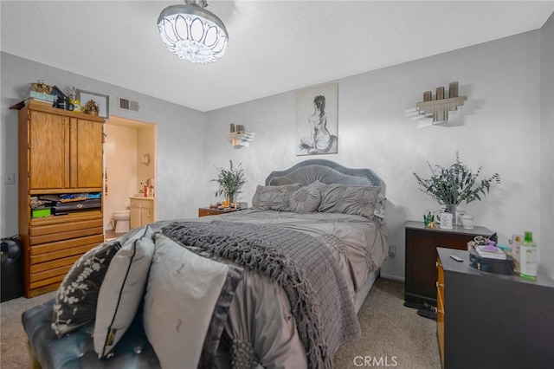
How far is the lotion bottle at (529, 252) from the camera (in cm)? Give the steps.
Edges: (528, 231), (528, 279)
Physical size: about 24.0 cm
Apparent size = 279 - 231 = 48 px
Focal length: about 240 px
Depth = focal length * physical size / apparent size = 240 * 24.0 / 48 = 120.0 cm
